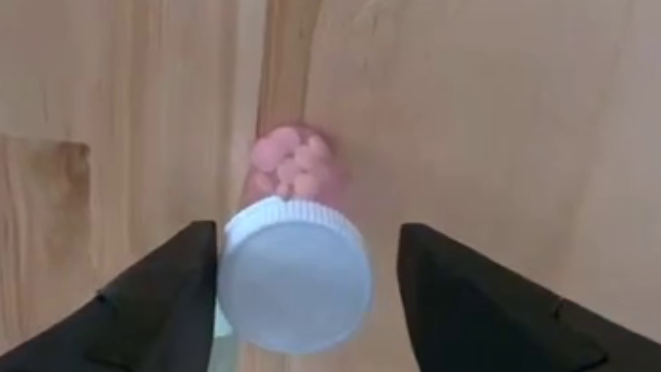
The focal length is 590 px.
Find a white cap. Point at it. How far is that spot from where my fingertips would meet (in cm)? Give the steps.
Where the fingertips would meet: pixel (318, 252), depth ≈ 11.0 cm
White cap: pixel (294, 290), depth ≈ 9.7 cm
Ahead = object depth - fingertip depth = 9.7 - 11.0 = -1.3 cm
Right of the fingertips ≈ -0.5 cm
Down from the fingertips ≈ 0.4 cm
Total distance = √(ahead² + right² + down²) = √((-1.3)² + (-0.5)² + 0.4²) = 1.4 cm
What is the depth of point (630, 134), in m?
0.153
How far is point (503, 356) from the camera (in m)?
0.069
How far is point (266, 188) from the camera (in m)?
0.151
